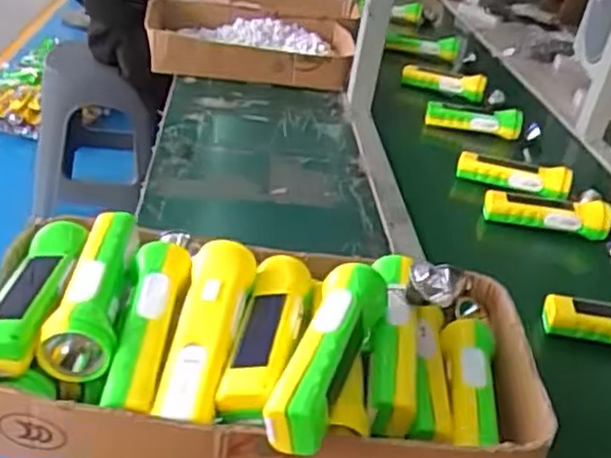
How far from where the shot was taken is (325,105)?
119.0cm

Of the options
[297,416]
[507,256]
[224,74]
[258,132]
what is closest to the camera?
[297,416]

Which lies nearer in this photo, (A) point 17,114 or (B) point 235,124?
(B) point 235,124

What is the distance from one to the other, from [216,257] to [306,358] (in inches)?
5.26

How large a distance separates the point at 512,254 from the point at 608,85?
50.5cm

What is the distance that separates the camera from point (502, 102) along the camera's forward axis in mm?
1303

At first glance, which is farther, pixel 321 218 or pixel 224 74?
pixel 224 74

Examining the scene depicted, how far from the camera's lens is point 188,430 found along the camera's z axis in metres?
0.468

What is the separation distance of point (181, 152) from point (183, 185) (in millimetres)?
94

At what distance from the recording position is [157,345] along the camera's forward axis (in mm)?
511

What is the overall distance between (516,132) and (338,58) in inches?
13.12

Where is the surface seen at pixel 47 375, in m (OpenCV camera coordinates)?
(-0.181, 0.103, 0.506)

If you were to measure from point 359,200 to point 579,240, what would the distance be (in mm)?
299

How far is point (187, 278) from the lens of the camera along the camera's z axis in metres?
0.589

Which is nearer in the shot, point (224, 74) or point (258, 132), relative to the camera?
point (258, 132)

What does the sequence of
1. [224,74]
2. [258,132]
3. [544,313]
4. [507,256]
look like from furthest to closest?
[224,74] → [258,132] → [507,256] → [544,313]

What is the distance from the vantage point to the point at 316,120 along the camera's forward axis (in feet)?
3.830

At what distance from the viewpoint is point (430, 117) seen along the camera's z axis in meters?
1.191

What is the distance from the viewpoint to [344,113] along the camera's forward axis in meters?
1.163

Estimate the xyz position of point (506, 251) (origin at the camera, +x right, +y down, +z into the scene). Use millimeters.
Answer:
(277, 31, 960)

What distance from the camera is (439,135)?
4.072 ft

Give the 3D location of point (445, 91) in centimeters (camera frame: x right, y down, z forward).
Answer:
(27.4, -26.9, 137.7)

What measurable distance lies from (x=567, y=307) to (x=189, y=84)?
766 millimetres
